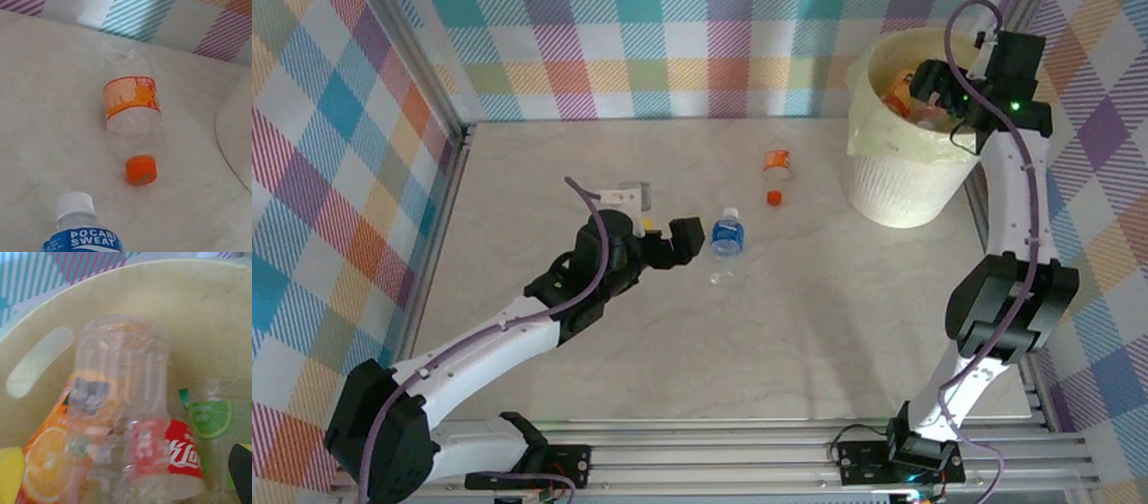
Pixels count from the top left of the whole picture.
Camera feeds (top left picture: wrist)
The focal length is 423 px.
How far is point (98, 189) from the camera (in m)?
0.41
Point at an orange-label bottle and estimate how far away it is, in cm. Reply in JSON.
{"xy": [131, 101], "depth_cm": 43.3}
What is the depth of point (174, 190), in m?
0.46
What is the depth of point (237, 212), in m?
0.49
